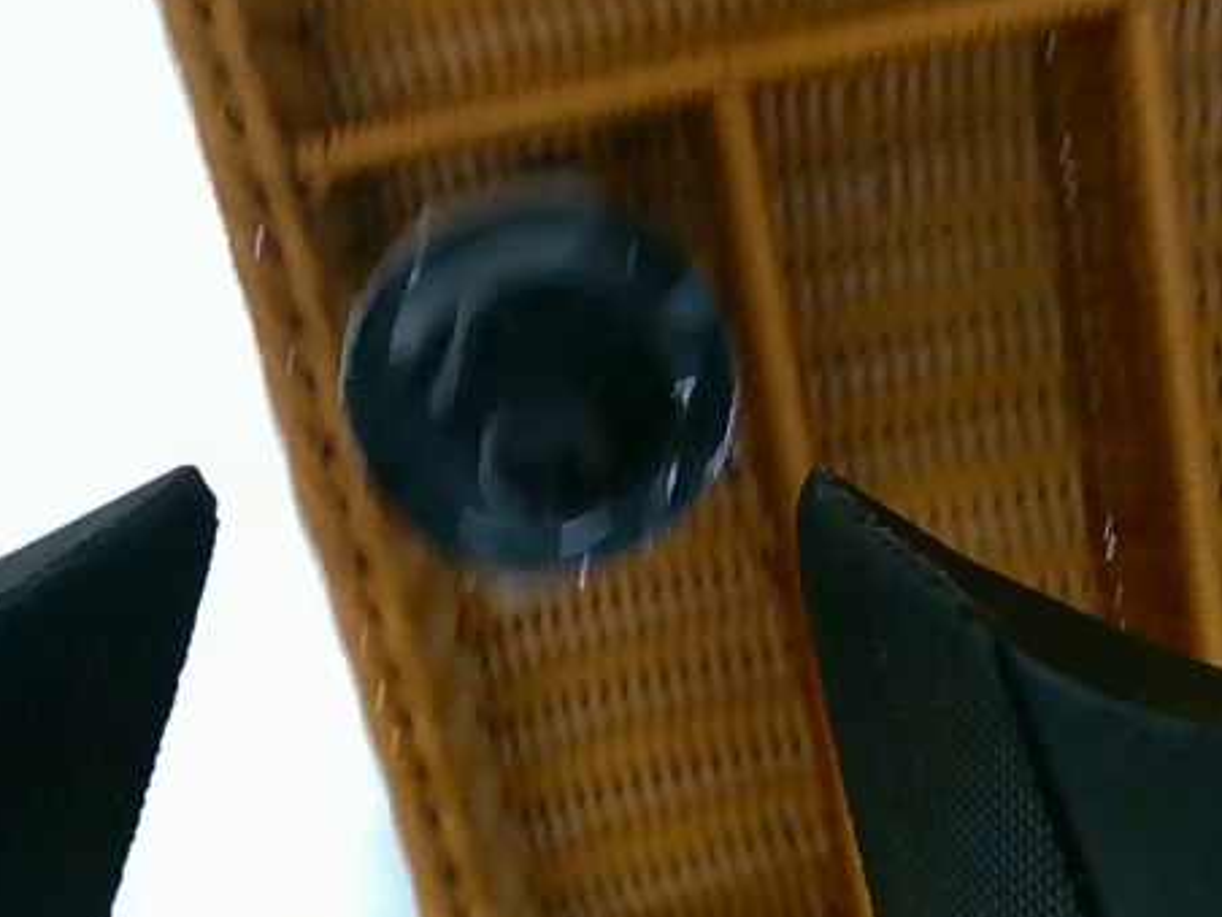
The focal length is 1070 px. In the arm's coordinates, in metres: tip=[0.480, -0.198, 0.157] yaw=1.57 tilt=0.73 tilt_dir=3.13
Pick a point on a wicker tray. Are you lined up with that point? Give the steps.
Wicker tray: pixel (982, 22)
Spot straight below the gripper: (500, 461)
Offset right in the picture ~ 0.092 m
Offset up in the picture ~ 0.073 m
Picture right, in the arm's axes = (cos(yaw), sin(yaw)) = (cos(1.57), sin(1.57)) = (0.001, 1.000)
Picture up, in the arm's axes = (-sin(yaw), cos(yaw)) = (-1.000, 0.001)
Move = offset right * picture right + offset up * picture up = 0.092 * (0.001, 1.000) + 0.073 * (-1.000, 0.001) = (-0.073, 0.092) m
Goal = tip + move = (0.480, -0.198) + (-0.073, 0.092) = (0.407, -0.106) m
Length of the move = sqrt((-0.073)**2 + 0.092**2) = 0.117 m
Lined up (within 0.02 m)? 0.117 >= 0.02, so no
